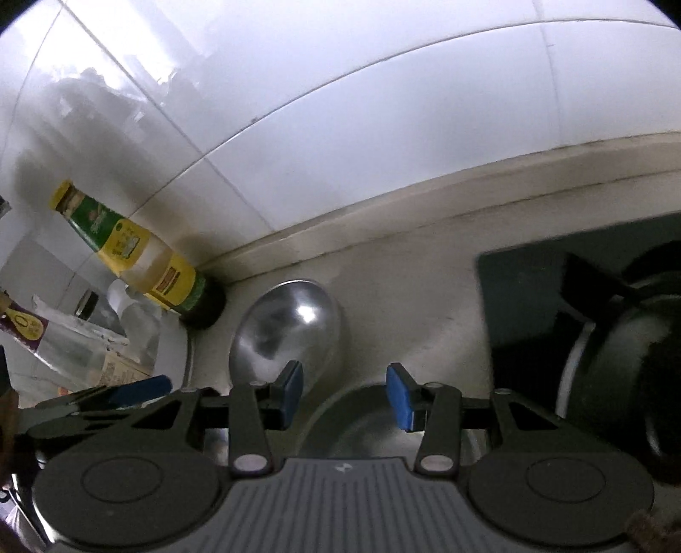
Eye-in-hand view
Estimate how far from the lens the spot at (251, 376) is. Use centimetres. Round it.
Estimated at 26 cm.
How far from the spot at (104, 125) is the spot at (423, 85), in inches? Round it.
12 in or so.
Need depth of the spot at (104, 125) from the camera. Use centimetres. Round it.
23 cm or so.
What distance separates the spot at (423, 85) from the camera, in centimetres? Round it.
Roughly 20 cm.
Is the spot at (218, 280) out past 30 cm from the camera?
yes
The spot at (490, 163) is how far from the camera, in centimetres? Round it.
25 cm, roughly.
